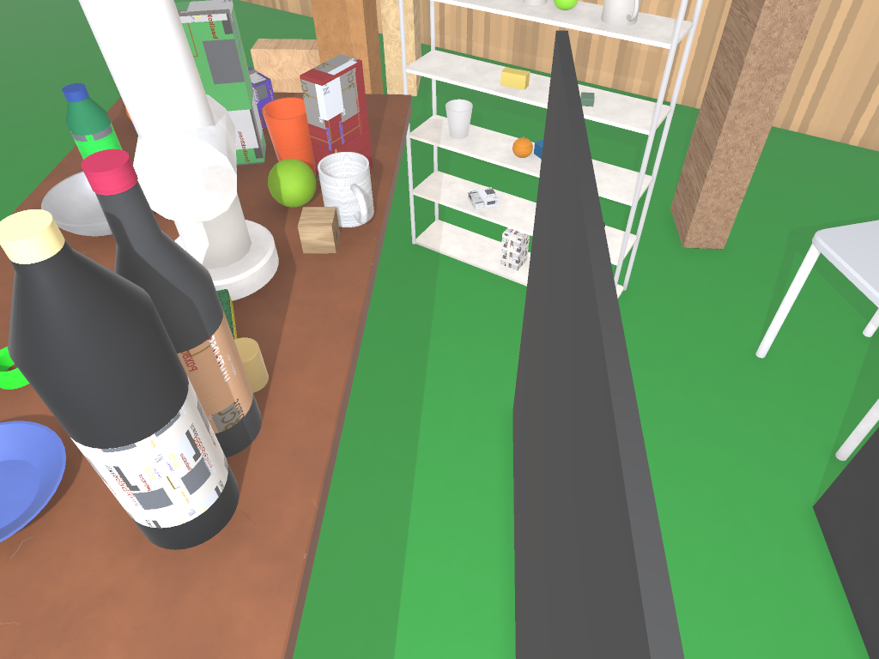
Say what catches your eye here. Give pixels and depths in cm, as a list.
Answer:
- ball [292, 183]: 85.0 cm
- cup [289, 130]: 86.9 cm

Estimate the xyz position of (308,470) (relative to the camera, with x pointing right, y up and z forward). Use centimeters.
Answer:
(-12.4, -13.4, 59.5)

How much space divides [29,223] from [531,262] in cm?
109.8

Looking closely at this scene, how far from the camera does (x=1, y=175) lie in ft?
9.022

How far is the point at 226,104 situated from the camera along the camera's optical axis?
2.980 ft

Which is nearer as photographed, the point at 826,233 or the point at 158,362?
the point at 158,362

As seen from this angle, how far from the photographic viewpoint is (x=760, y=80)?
6.124 feet

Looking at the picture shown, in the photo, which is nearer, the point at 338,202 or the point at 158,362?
the point at 158,362

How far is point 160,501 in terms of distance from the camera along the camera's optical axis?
48.6cm

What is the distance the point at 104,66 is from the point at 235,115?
3.280m

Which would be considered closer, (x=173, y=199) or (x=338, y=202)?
(x=173, y=199)

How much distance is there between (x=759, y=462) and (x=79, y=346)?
172.9 cm

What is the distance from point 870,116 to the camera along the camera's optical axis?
8.909 feet

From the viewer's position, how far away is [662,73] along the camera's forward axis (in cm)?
307.3

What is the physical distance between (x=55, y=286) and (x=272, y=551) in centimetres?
29.0

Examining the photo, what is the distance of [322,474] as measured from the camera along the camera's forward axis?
0.591m

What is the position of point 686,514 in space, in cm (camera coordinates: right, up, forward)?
(62.2, -46.6, 158.2)

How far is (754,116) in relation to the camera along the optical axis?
1.946m
